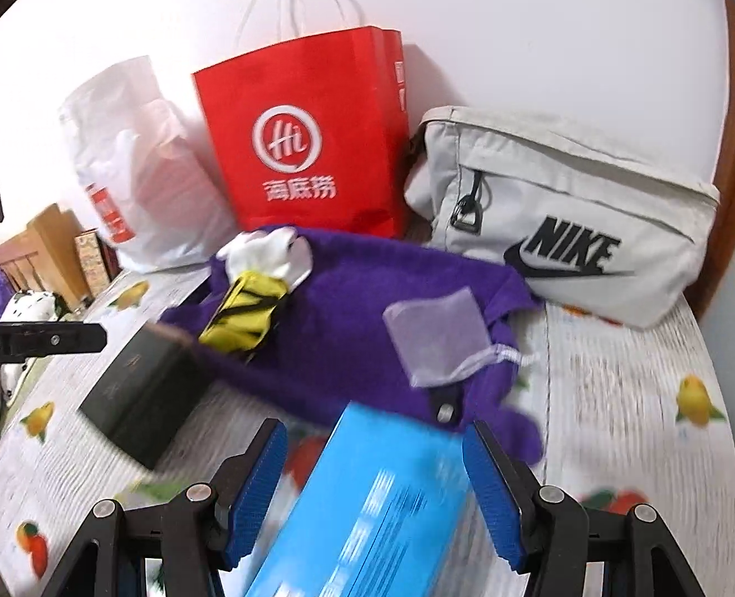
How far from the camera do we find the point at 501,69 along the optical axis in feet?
1.117

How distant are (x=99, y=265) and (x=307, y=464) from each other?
869 mm

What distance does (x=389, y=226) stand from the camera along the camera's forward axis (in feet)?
1.346

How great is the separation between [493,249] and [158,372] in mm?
334

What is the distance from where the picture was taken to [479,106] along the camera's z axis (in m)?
0.382

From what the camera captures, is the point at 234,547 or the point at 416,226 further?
the point at 416,226

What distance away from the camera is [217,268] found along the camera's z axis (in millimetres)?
387

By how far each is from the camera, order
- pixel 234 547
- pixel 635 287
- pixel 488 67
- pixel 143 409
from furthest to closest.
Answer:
pixel 488 67, pixel 635 287, pixel 143 409, pixel 234 547

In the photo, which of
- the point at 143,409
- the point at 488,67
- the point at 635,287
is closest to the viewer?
the point at 143,409

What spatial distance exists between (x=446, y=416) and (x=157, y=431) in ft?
0.801

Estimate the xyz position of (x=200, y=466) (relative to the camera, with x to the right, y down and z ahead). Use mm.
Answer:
(-142, 136, 238)

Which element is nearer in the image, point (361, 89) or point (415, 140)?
point (361, 89)

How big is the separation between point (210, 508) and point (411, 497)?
121mm

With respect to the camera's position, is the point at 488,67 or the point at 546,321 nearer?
the point at 546,321

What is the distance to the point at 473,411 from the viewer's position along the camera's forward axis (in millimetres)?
225

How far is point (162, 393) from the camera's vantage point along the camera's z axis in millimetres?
245

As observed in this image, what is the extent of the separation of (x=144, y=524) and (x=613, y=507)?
27.8 centimetres

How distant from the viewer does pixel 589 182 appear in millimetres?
262

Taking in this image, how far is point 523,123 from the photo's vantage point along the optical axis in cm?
26.8

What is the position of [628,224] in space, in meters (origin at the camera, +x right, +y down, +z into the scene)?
(0.247, -0.079, 0.253)

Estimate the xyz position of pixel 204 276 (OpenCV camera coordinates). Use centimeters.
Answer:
(-23.2, -3.6, 45.0)

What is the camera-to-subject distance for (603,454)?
20.2 cm

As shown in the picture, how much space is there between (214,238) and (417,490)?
43.8 cm
